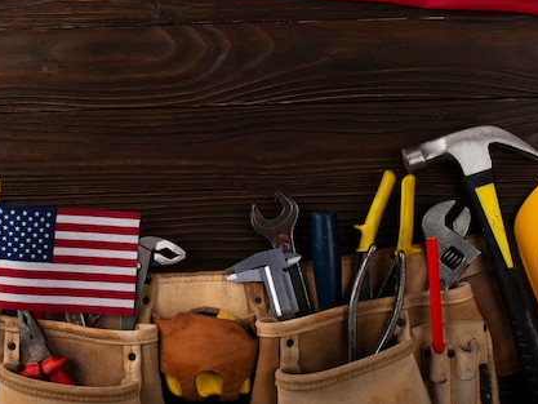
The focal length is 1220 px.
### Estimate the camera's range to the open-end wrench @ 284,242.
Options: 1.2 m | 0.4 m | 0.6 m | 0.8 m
1.2 m

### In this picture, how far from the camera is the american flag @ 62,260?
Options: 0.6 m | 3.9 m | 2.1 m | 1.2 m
1.2 m

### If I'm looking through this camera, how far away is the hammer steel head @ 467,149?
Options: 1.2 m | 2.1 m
1.2 m

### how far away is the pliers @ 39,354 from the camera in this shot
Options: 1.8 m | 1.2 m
1.2 m

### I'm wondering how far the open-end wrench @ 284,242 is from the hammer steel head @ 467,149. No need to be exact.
0.2 m.

